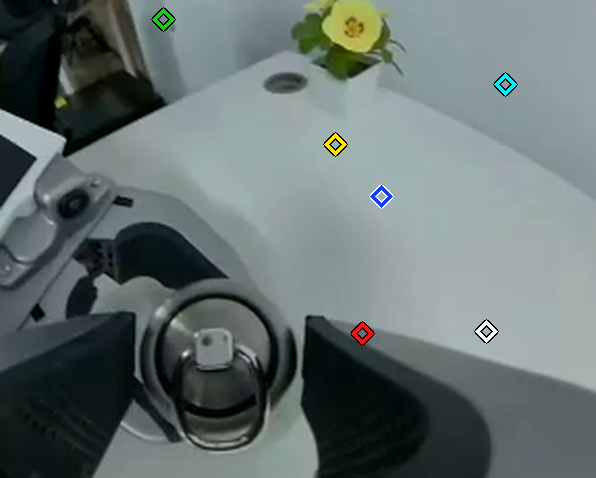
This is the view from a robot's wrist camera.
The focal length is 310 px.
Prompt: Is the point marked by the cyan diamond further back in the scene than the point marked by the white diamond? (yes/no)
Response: yes

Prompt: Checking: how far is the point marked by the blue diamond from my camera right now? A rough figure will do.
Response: approx. 323mm

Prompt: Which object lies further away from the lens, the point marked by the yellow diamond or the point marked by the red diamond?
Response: the point marked by the yellow diamond

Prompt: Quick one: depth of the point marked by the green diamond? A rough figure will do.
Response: approx. 648mm

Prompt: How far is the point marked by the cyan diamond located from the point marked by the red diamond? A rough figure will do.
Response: approx. 491mm

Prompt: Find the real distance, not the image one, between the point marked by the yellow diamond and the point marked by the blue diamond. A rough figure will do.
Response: approx. 90mm

